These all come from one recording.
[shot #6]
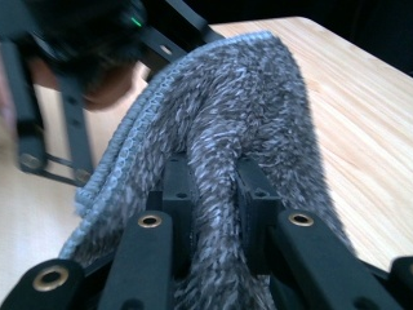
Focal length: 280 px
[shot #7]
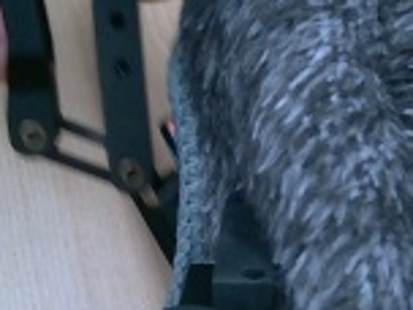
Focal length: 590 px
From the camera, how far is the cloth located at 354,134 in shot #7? About 0.082 meters
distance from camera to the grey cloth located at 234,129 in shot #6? About 0.096 meters
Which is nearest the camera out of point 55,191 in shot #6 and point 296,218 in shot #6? Point 296,218 in shot #6
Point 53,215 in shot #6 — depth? About 0.228 meters
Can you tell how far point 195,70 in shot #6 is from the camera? About 0.096 meters
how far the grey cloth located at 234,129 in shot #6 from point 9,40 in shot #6 About 0.095 meters
